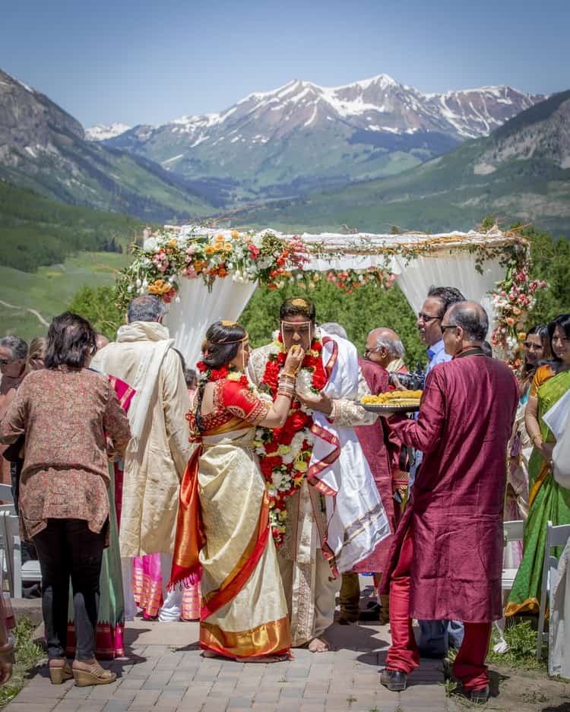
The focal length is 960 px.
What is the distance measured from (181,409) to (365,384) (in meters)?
1.17

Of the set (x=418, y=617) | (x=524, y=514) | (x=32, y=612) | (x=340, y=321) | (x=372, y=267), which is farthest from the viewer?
(x=340, y=321)

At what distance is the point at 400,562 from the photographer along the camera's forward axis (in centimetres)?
457

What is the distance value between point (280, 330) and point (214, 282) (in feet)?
18.0

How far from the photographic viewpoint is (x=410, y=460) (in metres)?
5.65

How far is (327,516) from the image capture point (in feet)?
17.5

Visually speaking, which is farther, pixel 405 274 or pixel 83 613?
pixel 405 274

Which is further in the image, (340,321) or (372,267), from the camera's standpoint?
(340,321)

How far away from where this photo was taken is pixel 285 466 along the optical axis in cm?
530

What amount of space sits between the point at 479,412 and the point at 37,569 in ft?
10.2

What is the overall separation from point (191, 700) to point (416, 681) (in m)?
1.11

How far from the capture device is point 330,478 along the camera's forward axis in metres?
5.30

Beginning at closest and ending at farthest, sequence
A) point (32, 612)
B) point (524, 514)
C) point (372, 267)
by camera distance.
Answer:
1. point (32, 612)
2. point (524, 514)
3. point (372, 267)

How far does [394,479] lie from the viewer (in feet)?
20.6

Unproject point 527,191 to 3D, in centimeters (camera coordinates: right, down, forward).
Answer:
(1976, -1336, 7794)

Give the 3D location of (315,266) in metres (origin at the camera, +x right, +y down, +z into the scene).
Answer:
(0.38, -1.11, 11.85)

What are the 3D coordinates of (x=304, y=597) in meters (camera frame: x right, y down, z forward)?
(0.11, 1.33, 5.29)

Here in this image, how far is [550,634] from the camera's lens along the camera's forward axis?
14.4ft

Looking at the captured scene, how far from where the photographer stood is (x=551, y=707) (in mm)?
4457

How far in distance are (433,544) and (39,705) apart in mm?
1964

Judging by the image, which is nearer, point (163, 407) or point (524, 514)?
point (163, 407)

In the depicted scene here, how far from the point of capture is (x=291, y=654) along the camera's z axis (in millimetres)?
5121

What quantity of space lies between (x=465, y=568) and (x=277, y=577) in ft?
3.65
